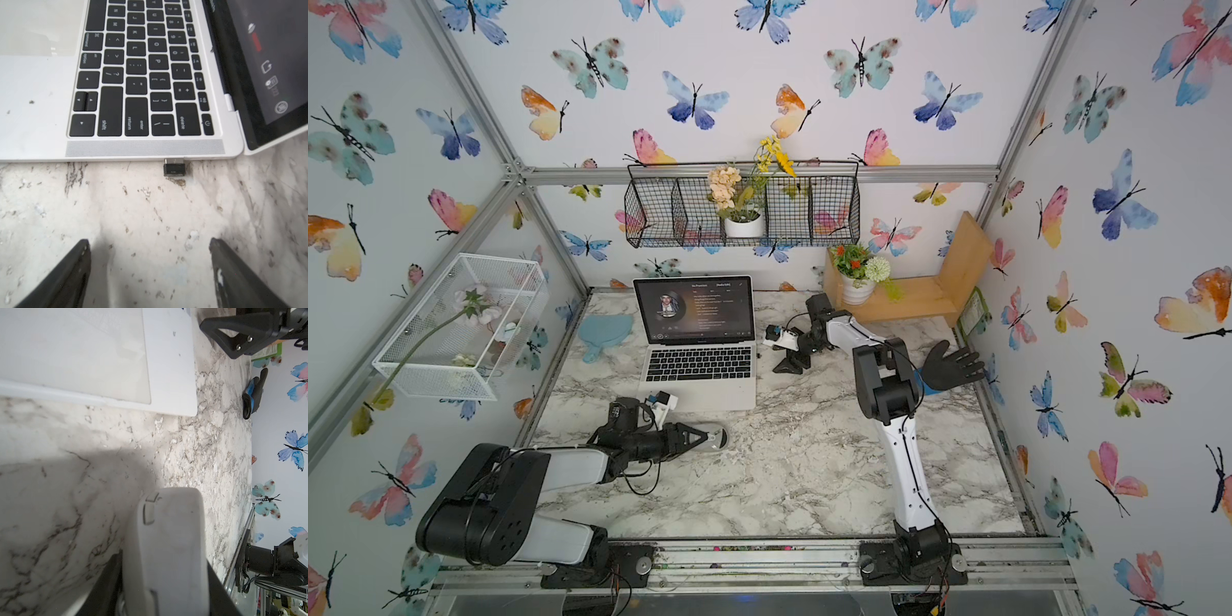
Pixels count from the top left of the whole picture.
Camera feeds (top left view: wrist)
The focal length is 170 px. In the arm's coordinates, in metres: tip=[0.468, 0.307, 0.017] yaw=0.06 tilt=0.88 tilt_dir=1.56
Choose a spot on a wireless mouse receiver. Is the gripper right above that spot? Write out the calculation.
Wireless mouse receiver: pixel (174, 169)
Where the gripper would land: (147, 250)
Error right in the picture ~ 0.017 m
Error up in the picture ~ 0.043 m
Picture right, in the arm's axes = (cos(yaw), sin(yaw)) = (cos(0.06), sin(0.06)) = (0.998, 0.060)
Picture up, in the arm's axes = (-sin(yaw), cos(yaw)) = (-0.060, 0.998)
Move = error right * picture right + error up * picture up = 0.017 * (0.998, 0.060) + 0.043 * (-0.060, 0.998) = (0.014, 0.044) m
New position = tip + move = (0.468, 0.307) + (0.014, 0.044) = (0.482, 0.351) m
Distance to move = sqrt(0.014**2 + 0.044**2) = 0.046 m
Lined up (within 0.02 m)? 0.046 >= 0.02, so no
